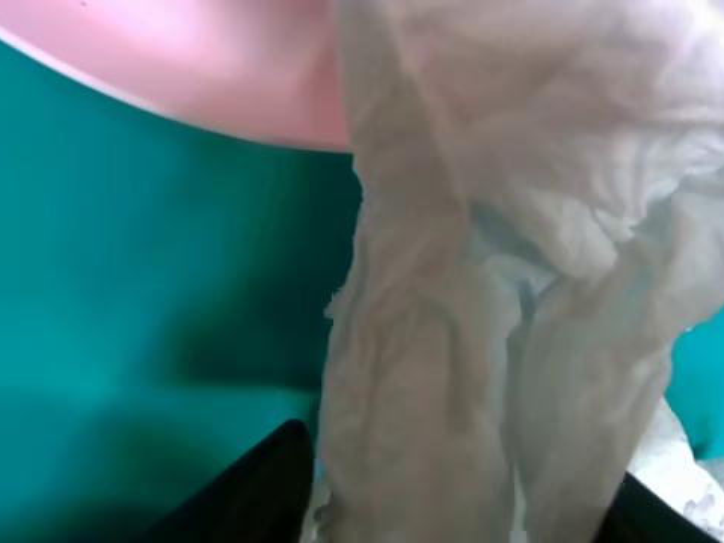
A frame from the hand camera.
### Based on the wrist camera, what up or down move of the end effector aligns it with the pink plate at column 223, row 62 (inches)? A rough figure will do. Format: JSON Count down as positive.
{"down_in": -3}

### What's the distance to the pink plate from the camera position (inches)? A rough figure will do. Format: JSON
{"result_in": 3}

